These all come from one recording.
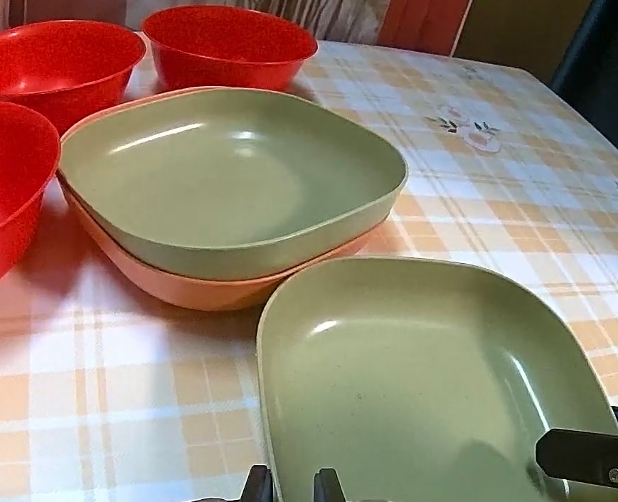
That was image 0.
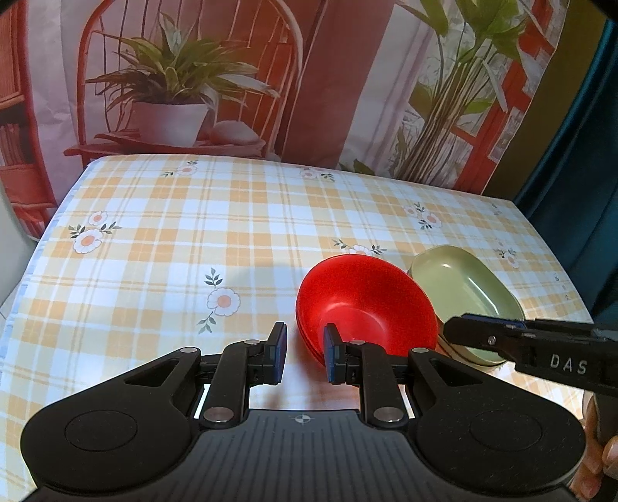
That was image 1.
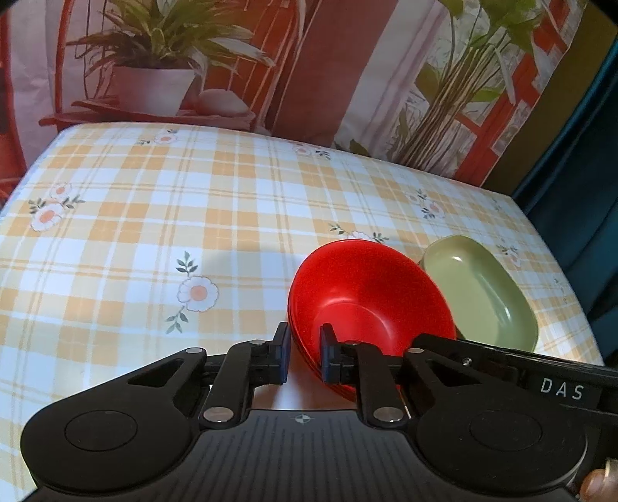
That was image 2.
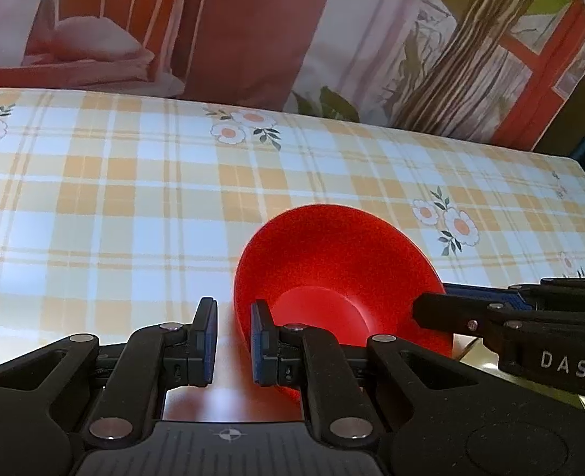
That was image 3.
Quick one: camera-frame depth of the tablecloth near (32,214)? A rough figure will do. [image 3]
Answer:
Approximately 21 cm.
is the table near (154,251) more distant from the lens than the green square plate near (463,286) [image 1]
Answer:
no
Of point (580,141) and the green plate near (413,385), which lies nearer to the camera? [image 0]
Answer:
Closer: the green plate near (413,385)
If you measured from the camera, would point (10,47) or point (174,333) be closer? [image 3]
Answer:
Point (174,333), by the look of it.
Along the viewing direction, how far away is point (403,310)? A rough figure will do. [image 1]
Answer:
That's 24 cm.
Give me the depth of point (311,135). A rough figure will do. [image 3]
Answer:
Looks like 34 cm.
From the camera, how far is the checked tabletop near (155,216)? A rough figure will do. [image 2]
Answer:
It's about 24 cm away.
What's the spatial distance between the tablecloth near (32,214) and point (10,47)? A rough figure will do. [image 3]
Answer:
They're about 22 cm apart.
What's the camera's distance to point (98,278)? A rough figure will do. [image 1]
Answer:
That's 24 cm.
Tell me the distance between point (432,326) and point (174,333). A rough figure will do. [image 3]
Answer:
Looks like 14 cm.
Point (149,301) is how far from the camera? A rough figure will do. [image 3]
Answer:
The depth is 21 cm.
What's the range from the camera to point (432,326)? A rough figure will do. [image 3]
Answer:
Roughly 20 cm from the viewpoint.
